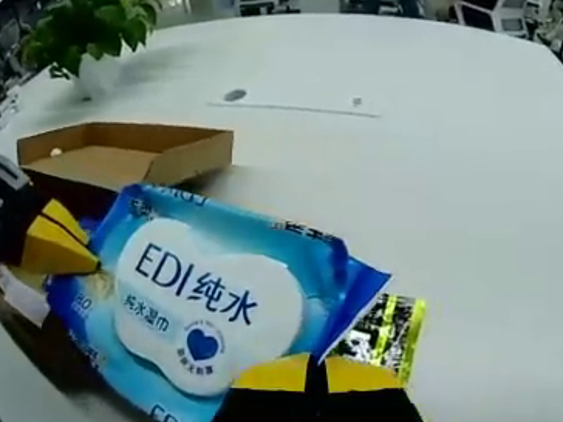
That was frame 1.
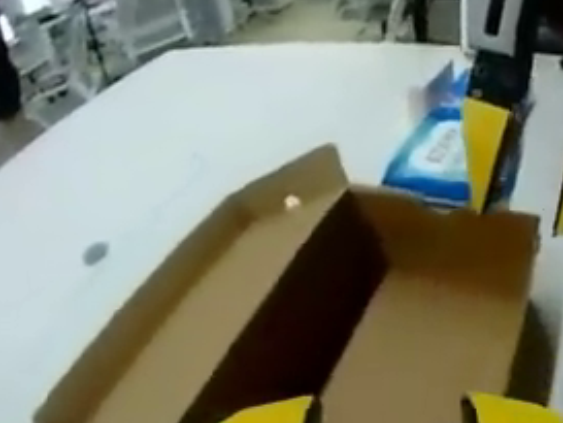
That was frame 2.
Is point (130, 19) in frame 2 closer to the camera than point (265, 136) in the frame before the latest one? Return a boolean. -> False
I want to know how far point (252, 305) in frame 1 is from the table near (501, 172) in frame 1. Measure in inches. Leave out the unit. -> 13.5
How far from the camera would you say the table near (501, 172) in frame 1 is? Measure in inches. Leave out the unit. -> 12.7
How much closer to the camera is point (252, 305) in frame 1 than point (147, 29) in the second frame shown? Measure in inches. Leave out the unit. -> 101.9
